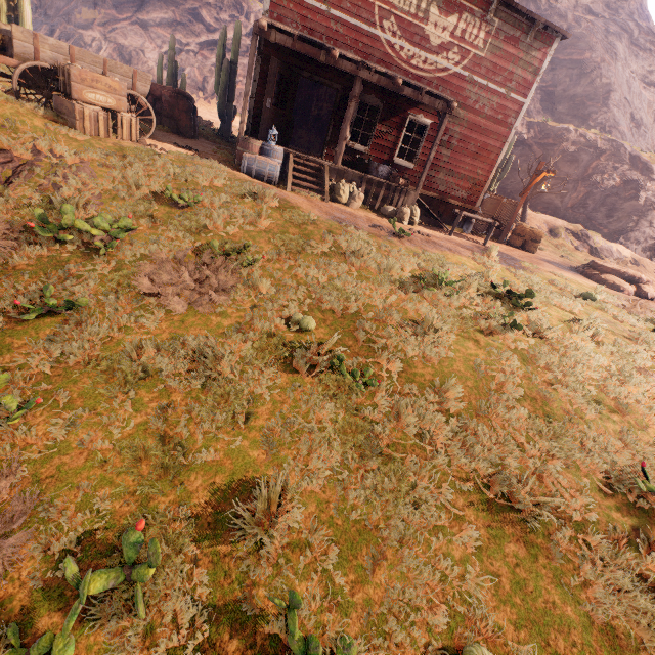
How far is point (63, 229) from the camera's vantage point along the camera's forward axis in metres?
4.93

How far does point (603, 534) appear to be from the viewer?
353cm

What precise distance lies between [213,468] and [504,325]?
5.26 m

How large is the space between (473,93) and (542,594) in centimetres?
1479

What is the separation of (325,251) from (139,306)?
352 cm

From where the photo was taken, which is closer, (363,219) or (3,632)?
(3,632)

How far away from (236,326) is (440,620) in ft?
12.1

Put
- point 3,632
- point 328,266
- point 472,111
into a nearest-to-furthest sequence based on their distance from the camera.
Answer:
point 3,632, point 328,266, point 472,111

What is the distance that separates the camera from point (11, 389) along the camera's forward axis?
10.6 feet

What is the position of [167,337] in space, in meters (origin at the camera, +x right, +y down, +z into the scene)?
(-2.06, 0.12, 4.20)

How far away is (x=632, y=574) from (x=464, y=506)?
5.47ft

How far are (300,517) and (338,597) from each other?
62 cm

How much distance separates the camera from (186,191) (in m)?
6.43

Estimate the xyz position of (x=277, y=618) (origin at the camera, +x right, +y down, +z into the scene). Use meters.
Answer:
(-0.36, 2.09, 2.36)

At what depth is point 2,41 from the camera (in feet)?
24.4

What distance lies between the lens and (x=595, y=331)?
6395 millimetres

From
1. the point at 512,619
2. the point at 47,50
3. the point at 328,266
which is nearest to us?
the point at 512,619

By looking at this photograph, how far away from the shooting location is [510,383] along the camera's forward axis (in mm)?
4805

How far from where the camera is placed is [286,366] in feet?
13.8

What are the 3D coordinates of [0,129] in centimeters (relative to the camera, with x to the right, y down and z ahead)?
(-581, -352, 582)

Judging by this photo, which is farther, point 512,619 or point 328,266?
point 328,266

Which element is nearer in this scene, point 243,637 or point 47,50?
point 243,637

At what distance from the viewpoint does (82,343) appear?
147 inches
